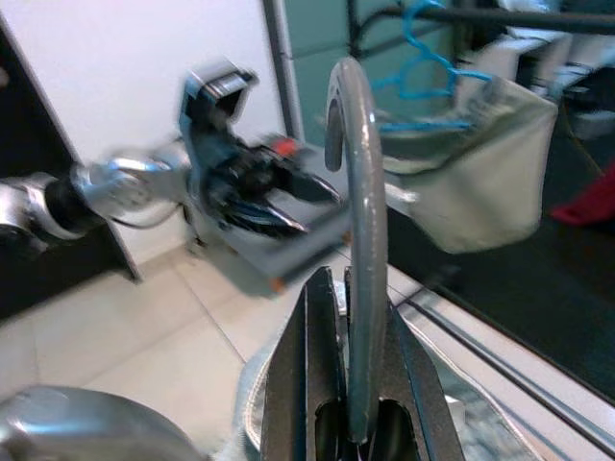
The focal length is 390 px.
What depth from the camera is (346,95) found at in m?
0.071

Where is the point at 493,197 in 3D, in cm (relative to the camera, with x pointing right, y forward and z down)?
(27.6, 57.2, -4.2)

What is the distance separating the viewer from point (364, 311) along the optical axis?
0.060m

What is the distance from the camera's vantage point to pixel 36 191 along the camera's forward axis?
385 mm

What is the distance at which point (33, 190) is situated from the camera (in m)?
0.385

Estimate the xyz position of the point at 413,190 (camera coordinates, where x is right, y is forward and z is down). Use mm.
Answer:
(171, 620, -56)

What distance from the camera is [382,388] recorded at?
67mm

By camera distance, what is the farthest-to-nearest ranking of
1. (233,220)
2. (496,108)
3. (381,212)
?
(496,108) → (233,220) → (381,212)

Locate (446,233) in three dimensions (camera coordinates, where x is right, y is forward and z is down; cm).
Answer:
(22.1, 61.3, 1.2)

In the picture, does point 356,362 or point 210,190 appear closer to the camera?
point 356,362

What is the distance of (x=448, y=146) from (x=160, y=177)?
407 millimetres

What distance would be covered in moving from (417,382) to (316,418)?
0.019 meters

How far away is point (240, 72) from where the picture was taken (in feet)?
1.090

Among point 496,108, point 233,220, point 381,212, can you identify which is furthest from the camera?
point 496,108

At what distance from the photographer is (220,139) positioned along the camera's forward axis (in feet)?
1.125

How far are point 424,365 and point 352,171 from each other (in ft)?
0.128

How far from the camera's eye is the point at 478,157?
0.568 meters

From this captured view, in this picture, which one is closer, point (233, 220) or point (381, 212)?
point (381, 212)

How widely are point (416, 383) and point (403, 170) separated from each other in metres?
0.566

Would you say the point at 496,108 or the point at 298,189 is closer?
the point at 298,189

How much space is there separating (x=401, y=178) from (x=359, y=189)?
1.915 ft

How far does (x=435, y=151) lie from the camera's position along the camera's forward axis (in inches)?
23.08
